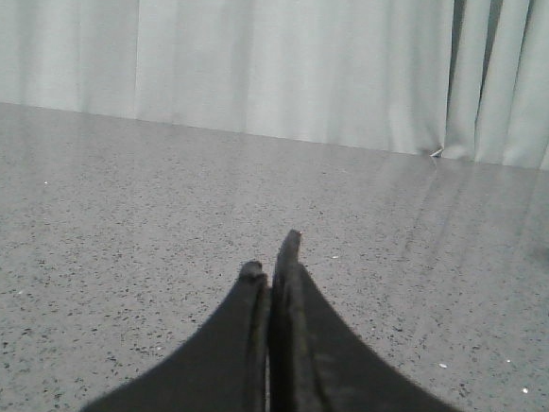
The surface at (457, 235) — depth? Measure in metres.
Approximately 0.464m.

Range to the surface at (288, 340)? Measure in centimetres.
It's 8.8cm away.

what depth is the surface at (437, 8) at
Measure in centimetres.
The surface at (437, 8) sits about 70.2cm away.

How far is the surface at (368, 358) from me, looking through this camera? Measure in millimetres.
77mm or so.

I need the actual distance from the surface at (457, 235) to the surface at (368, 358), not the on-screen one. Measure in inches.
About 16.6in apart.

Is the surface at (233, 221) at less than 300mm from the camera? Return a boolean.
false

